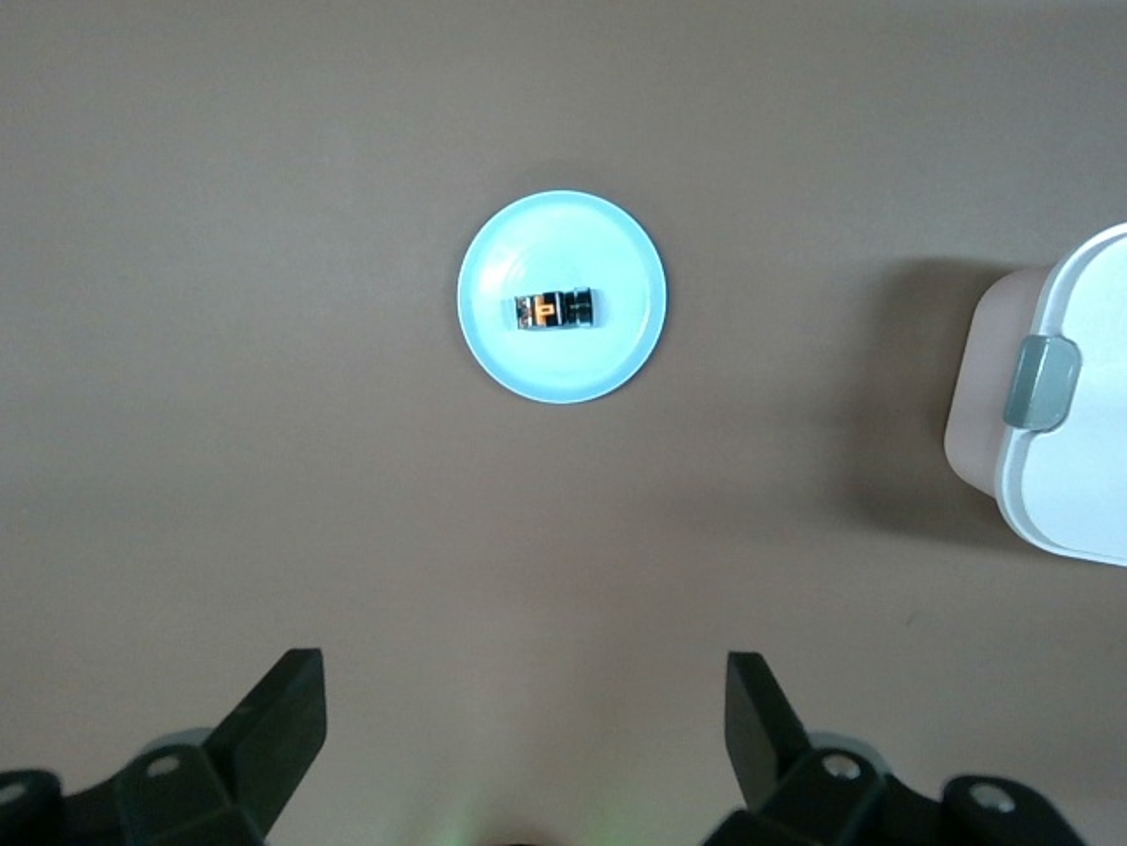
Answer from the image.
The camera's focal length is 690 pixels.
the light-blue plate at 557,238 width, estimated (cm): 18.4
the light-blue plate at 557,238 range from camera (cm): 60.7
